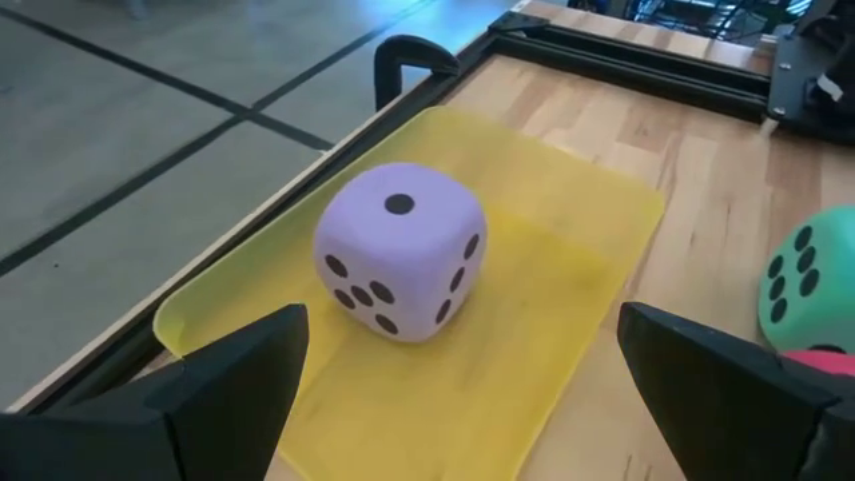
The width across the die near [398, 247] works out to 0.101 m.
In this image, the depth of the die near [398, 247] is roughly 0.226 m.
The picture puts the yellow tray near [425, 412] at a depth of 0.250 m.
